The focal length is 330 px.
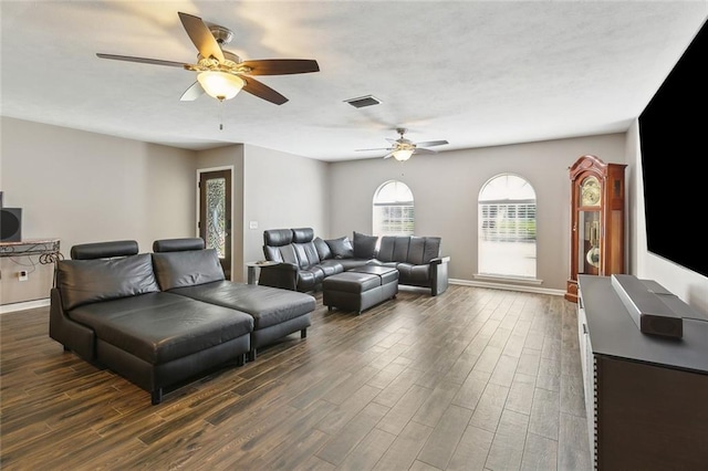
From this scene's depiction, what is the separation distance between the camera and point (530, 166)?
5.84 meters

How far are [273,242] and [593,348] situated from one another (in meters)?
4.93

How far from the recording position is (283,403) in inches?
92.2

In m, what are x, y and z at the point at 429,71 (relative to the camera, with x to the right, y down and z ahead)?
(0.69, -1.49, 3.02)

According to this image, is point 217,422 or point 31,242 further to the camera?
point 31,242

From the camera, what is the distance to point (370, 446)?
1.90m

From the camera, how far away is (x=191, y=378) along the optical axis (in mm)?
2689

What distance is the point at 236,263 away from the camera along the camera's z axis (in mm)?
6188

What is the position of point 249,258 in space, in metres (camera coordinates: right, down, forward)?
(-1.94, 0.42, 6.17)

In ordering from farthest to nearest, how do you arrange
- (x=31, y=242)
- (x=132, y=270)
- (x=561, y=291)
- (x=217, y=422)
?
(x=561, y=291)
(x=31, y=242)
(x=132, y=270)
(x=217, y=422)

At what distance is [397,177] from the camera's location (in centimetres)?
727

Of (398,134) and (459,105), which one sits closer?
(459,105)

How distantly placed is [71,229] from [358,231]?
17.3ft

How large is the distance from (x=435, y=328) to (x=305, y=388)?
6.30ft

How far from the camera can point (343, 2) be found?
6.67ft

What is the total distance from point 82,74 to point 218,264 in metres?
2.36

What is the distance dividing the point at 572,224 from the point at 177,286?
557 centimetres

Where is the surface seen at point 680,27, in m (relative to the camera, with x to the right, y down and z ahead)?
(2.26, -1.44, 2.29)

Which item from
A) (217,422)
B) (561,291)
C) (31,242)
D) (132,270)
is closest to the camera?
(217,422)

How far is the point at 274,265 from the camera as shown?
17.7 feet

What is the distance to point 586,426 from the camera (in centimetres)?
208

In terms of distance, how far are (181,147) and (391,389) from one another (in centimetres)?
610

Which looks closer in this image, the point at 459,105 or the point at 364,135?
the point at 459,105
